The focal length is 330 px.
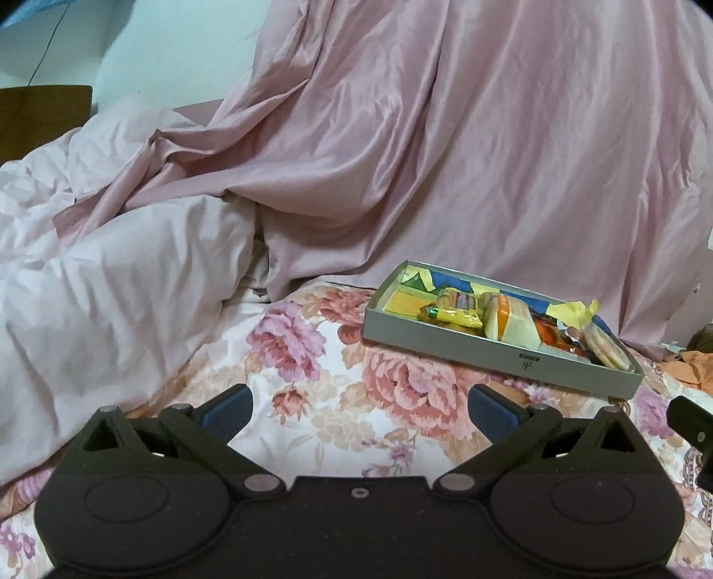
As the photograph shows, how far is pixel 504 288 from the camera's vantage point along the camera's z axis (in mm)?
542

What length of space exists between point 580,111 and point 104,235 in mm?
745

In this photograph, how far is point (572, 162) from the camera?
0.483 meters

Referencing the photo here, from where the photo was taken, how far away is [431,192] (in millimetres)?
619

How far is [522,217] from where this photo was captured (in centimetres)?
56.0

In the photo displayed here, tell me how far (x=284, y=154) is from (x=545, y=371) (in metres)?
0.511

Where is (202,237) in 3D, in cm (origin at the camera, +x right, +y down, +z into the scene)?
(-18.6, -8.2, 35.6)

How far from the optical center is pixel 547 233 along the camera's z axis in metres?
0.559

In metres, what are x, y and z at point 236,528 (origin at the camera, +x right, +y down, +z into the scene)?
(-0.021, 0.038, 0.045)

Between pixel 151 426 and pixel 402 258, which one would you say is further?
pixel 402 258

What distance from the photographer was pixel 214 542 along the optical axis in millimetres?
41

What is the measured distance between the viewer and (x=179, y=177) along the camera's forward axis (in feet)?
1.505

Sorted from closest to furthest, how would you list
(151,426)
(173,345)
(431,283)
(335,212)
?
1. (151,426)
2. (173,345)
3. (335,212)
4. (431,283)

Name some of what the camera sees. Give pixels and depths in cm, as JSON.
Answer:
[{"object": "yellow wrapped bar", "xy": [455, 309], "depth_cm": 36.1}, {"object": "orange-and-cream packet", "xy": [512, 323], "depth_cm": 32.9}, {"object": "round rice cracker packet", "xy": [606, 347], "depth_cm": 31.2}, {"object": "crumpled pale quilt", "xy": [111, 276], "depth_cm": 23.9}, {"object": "floral sheet", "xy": [357, 400], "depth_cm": 36.6}]

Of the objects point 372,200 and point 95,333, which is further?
point 372,200

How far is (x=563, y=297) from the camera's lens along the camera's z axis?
0.630 metres

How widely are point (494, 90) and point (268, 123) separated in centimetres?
45.2

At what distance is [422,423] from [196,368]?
0.886ft
